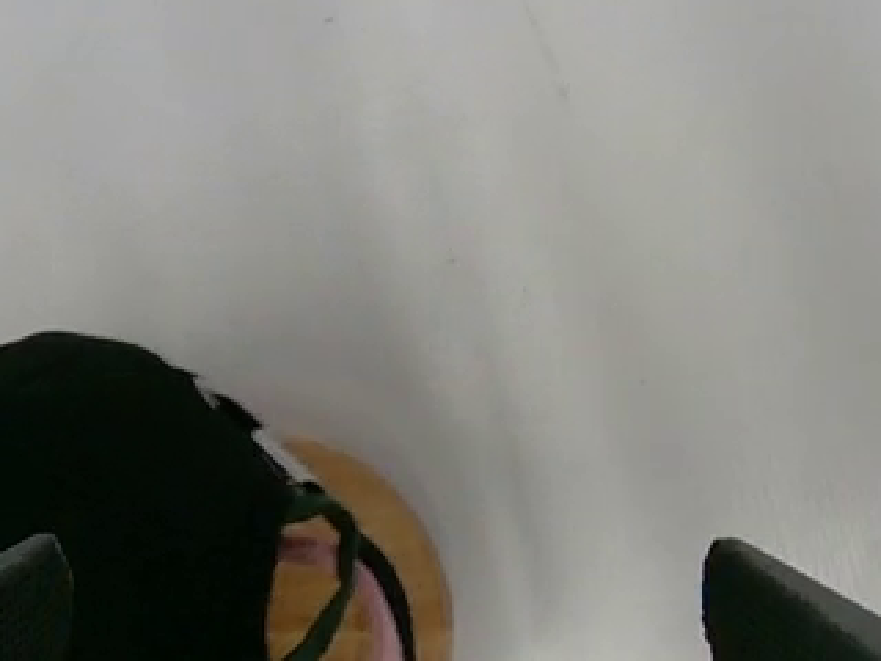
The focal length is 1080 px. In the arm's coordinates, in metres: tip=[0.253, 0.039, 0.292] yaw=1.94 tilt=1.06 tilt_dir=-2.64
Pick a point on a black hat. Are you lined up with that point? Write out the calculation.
Black hat: at (50, 408)
Going straight down, the gripper lands at: (576, 584)
Offset right in the picture ~ -0.097 m
Offset up in the picture ~ 0.038 m
Picture right, in the arm's axes = (cos(yaw), sin(yaw)) = (cos(1.94), sin(1.94)) = (-0.361, 0.933)
Picture up, in the arm's axes = (-sin(yaw), cos(yaw)) = (-0.933, -0.361)
Move = offset right * picture right + offset up * picture up = -0.097 * (-0.361, 0.933) + 0.038 * (-0.933, -0.361) = (0.000, -0.104) m
New position = tip + move = (0.253, 0.039) + (0.000, -0.104) = (0.253, -0.065) m
Length of the move = sqrt(0.000**2 + (-0.104)**2) = 0.104 m
Lined up (within 0.02 m)? 0.104 >= 0.02, so no
